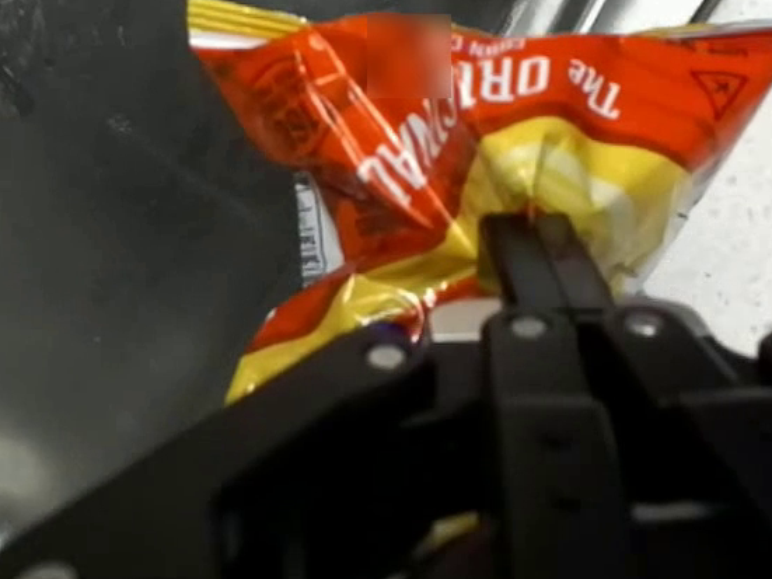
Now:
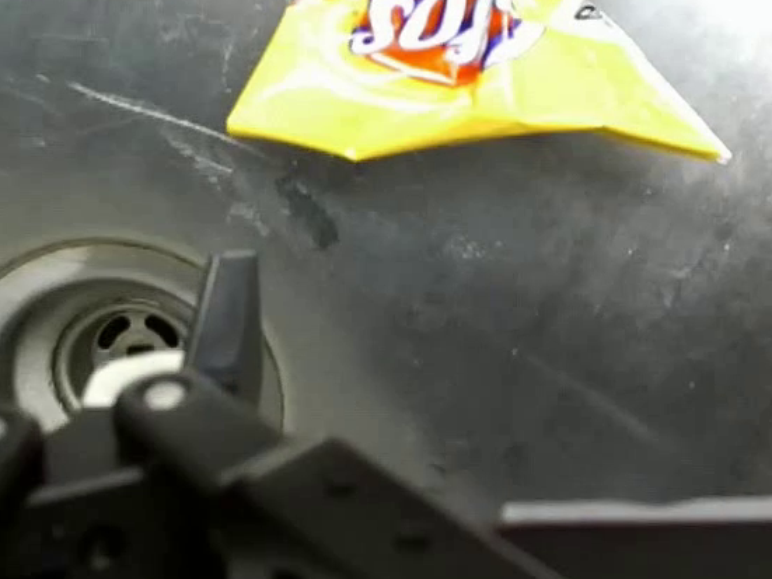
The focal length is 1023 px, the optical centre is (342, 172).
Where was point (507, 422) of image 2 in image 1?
[151, 253]
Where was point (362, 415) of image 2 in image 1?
[51, 239]
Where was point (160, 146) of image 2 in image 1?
out of view
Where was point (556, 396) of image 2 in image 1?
[185, 236]
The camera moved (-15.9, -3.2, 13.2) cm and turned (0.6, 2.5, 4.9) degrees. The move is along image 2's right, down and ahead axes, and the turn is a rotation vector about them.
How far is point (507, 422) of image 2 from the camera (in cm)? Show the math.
Match in image 1: (151, 253)
Lens distortion: small
Corrected for the turn = (151, 253) rotated by (-0.6, -2.5, -4.9) degrees = (112, 283)
Shift in x = 112 - 507 = -395 px
Pixels from centre = 112 - 342 = -230 px
Depth = (focal length * move right - pixels from centre * move ahead) / shift = (1023 * (-15.9) - (-230) * 13.2) / (-395) = (-16265.7 - (-3036)) / (-395) = -13229.7 / (-395) = 33.5 cm
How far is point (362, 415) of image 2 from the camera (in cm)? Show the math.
Match in image 1: (51, 239)
Lens distortion: small
Corrected for the turn = (51, 239) rotated by (-0.6, -2.5, -4.9) degrees = (9, 278)
Shift in x = 9 - 362 = -353 px
Pixels from centre = 9 - 342 = -333 px
Depth = (focal length * move right - pixels from centre * move ahead) / shift = (1023 * (-15.9) - (-333) * 13.2) / (-353) = (-16265.7 - (-4395.6)) / (-353) = -11870.1 / (-353) = 33.6 cm
